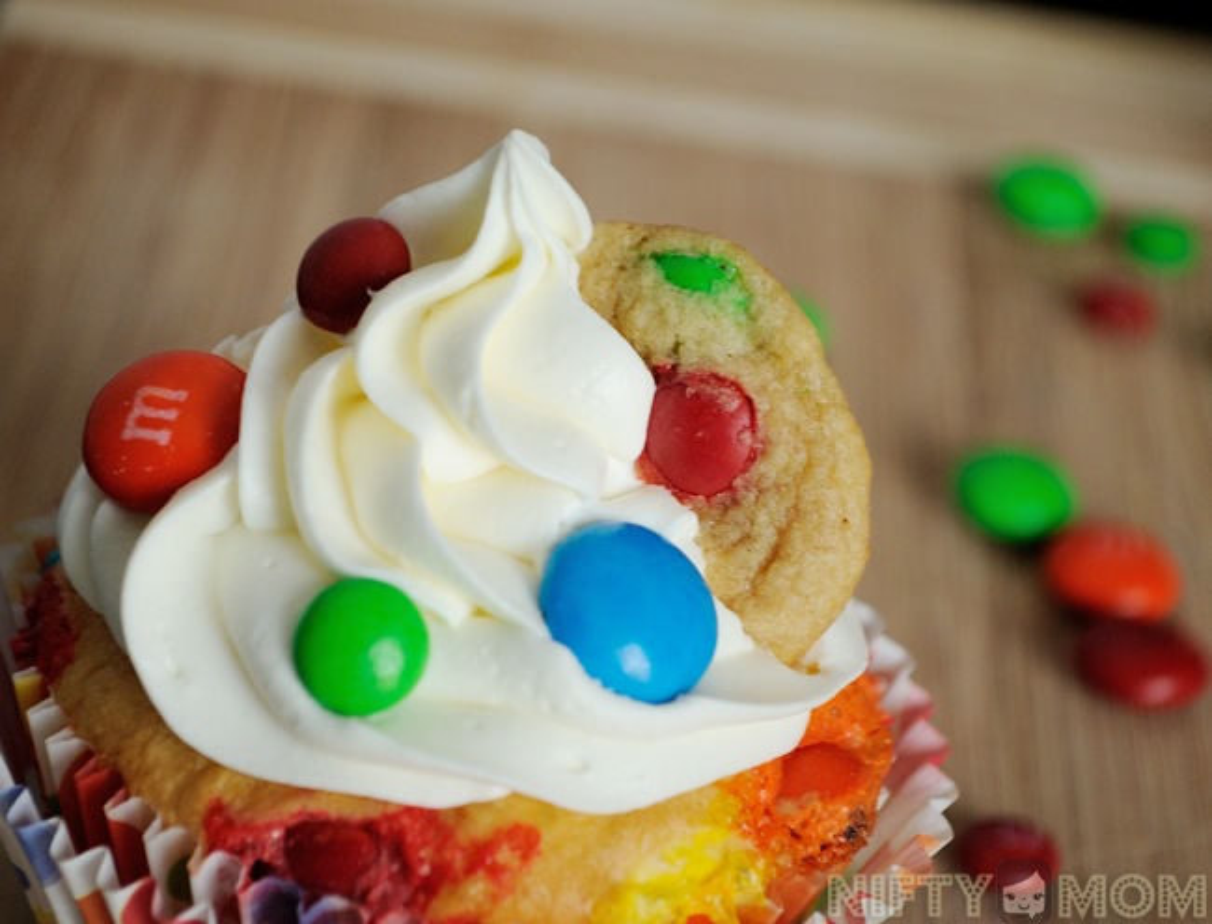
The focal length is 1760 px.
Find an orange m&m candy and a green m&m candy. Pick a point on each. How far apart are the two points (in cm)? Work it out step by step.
Orange m&m candy: pixel (163, 425), depth ≈ 12.8 cm
Green m&m candy: pixel (360, 647), depth ≈ 11.8 cm
Gap across the image ≈ 2.2 cm
Depth gap = 12.8 − 11.8 = 1.0 cm
Straight-line distance = √(gap across the image² + depth gap²) = √(2.2² + 1.0²) = 2.4 cm
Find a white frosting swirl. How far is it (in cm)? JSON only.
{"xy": [435, 524], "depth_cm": 12.4}
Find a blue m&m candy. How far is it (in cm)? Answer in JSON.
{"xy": [631, 610], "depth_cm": 12.0}
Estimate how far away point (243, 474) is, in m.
0.126
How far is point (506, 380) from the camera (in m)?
0.129
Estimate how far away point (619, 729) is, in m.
0.120
